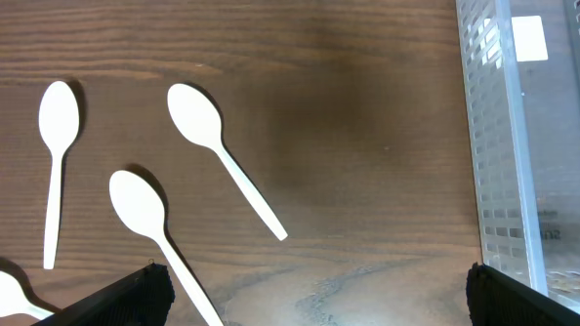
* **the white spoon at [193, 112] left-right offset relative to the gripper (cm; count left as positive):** +11.2
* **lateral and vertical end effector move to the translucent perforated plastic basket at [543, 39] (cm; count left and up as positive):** (-21.6, +5.3)
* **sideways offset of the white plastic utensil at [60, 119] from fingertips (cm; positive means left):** +24.0
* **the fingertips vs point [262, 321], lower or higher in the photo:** higher
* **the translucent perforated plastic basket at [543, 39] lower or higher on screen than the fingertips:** higher
